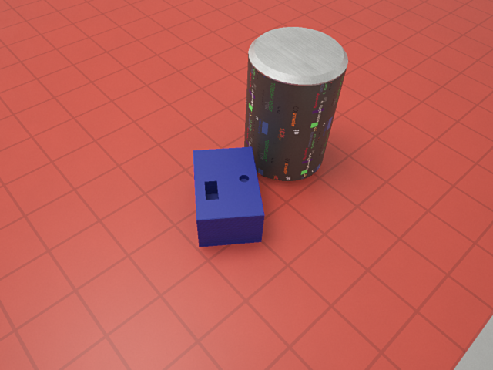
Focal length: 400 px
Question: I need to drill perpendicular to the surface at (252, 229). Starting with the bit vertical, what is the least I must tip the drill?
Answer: 90°

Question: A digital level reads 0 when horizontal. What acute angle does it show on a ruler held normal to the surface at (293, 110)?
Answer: 0°

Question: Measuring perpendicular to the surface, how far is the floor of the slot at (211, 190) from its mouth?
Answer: 1.6 centimetres

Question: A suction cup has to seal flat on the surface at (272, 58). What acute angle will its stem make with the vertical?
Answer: 0°

